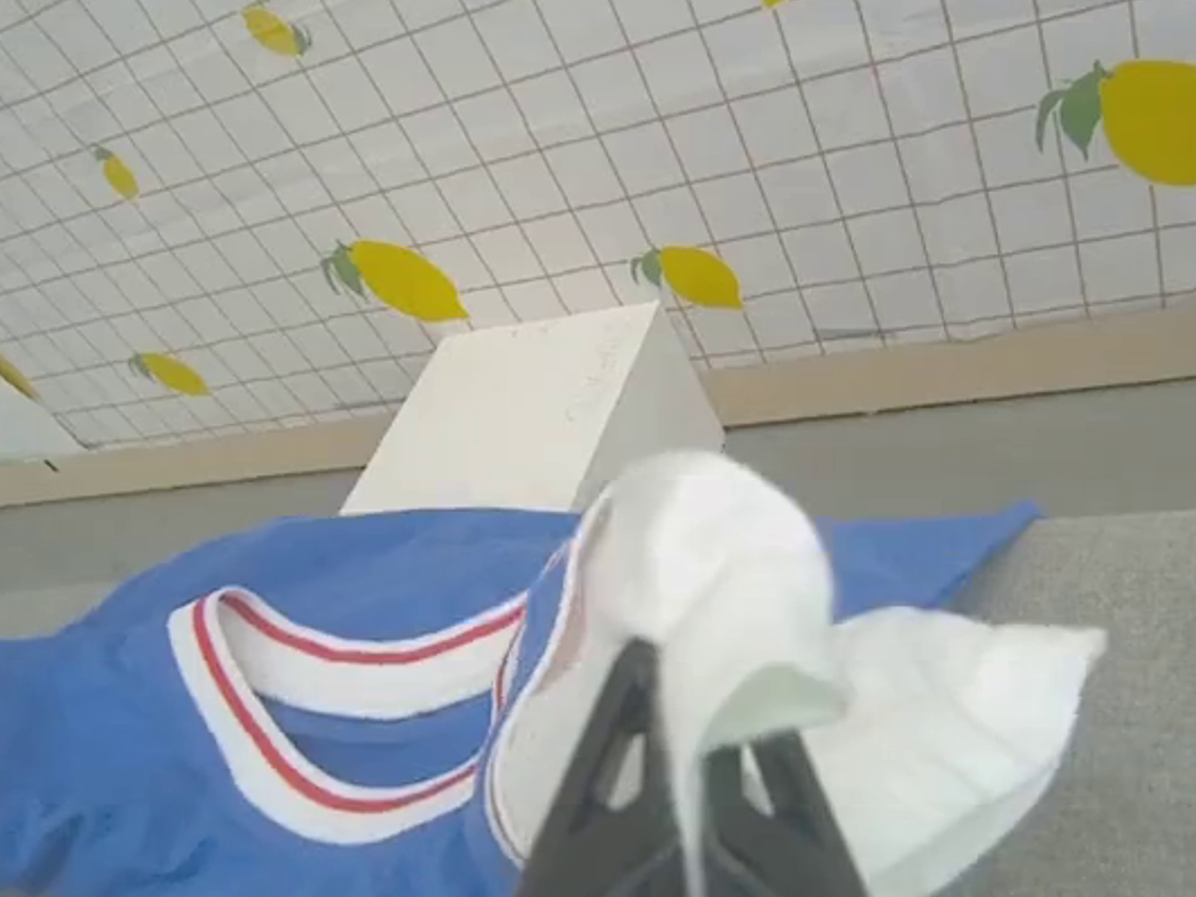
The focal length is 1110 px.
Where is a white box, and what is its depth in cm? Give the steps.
Location: (539, 411)
Edges: (381, 437), (706, 392)
Apparent size = sqrt((706 - 381)^2 + (437 - 392)^2) = 328 px
True size: about 26.7 cm
Distance = focal length * true size / apparent size = 1110 * 26.7 / 328 = 90.4 cm
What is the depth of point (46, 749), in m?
0.34
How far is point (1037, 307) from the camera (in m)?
0.78
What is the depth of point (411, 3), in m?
0.73
